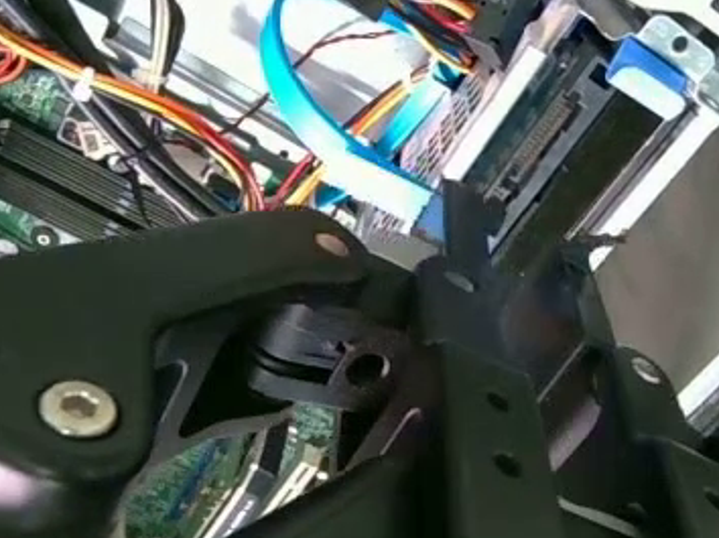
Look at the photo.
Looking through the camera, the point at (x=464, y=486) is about 3.0in away.
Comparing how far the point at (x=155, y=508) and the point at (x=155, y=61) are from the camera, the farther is the point at (x=155, y=508).
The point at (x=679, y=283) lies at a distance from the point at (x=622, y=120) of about 4.1in.
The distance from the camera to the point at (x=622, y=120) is 6.9in.
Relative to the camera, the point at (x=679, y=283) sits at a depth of 10.2in.
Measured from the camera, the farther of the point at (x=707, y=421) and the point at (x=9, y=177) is the point at (x=9, y=177).
